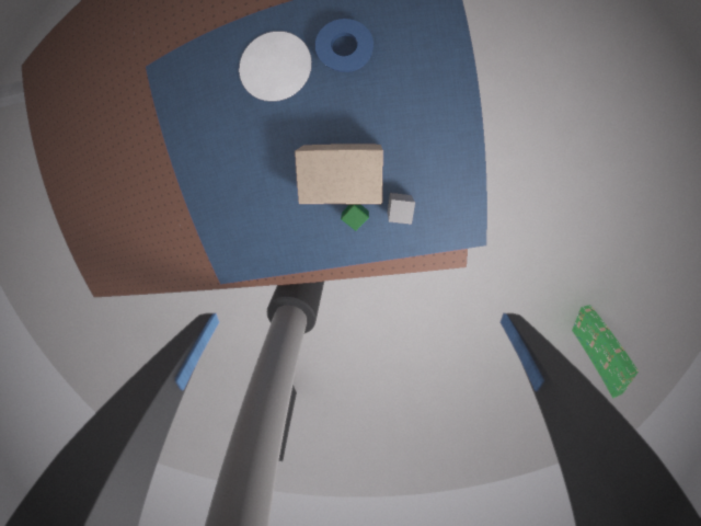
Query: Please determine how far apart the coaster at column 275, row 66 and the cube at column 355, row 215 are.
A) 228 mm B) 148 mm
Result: A
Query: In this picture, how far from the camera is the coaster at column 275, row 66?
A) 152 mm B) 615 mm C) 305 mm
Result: C
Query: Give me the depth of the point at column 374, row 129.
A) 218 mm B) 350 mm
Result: B
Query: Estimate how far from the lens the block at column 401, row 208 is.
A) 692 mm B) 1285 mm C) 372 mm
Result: C
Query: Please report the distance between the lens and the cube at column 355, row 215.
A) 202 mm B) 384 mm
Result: B
